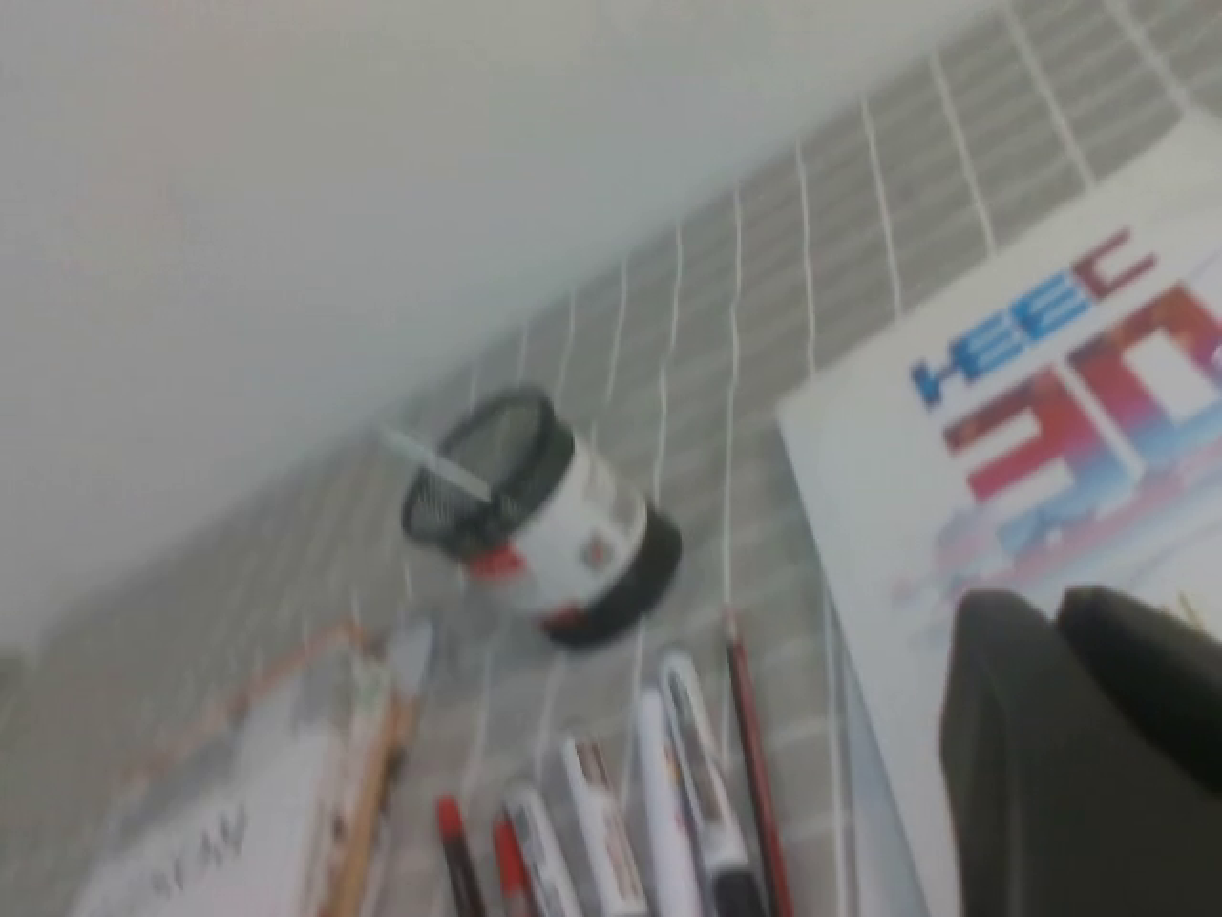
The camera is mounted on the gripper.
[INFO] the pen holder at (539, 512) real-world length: 124 mm
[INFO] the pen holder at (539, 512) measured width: 79 mm
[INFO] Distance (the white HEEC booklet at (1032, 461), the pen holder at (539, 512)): 200 mm
